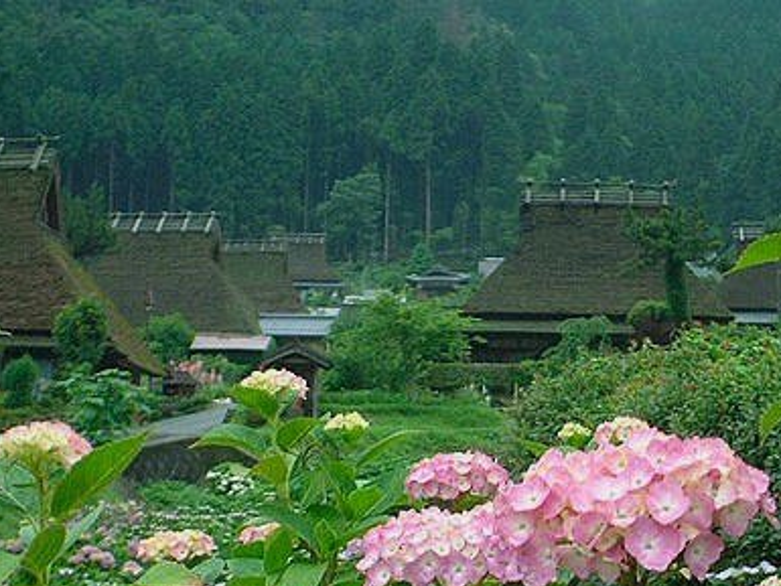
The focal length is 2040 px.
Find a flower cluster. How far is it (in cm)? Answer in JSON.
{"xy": [625, 507], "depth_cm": 139.5}
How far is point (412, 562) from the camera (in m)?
1.425
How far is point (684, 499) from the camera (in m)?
1.395
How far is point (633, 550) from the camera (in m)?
1.394
